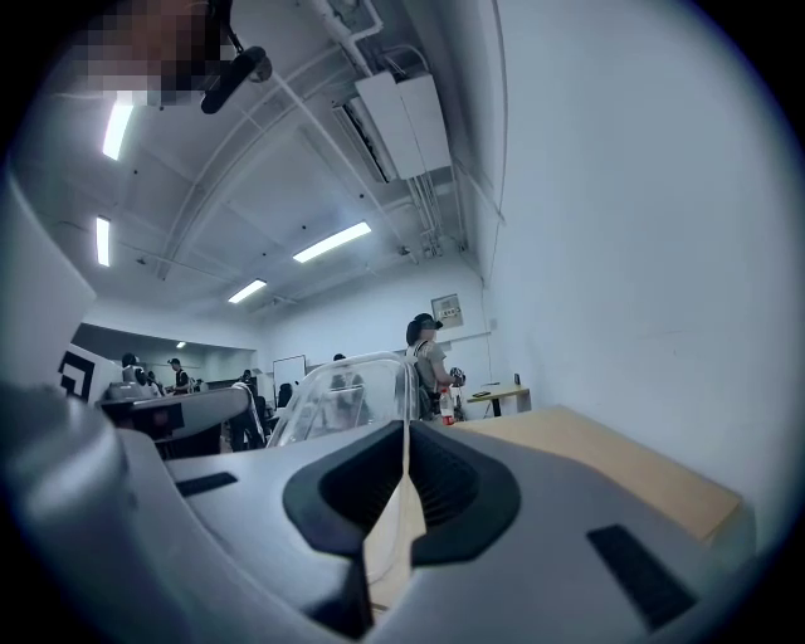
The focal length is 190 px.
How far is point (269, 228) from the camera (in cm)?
237.1
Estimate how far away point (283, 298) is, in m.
3.758
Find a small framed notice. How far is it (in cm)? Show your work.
Location: (449, 311)
Edges: (444, 297), (450, 327)
Apparent size = sqrt((450 - 444)^2 + (327 - 297)^2) = 31 px
True size ≈ 52.8 cm
Distance from the camera = focal length * true size / apparent size = 190 * 52.8 / 31 = 323.6 cm
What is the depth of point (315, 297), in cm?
399.2
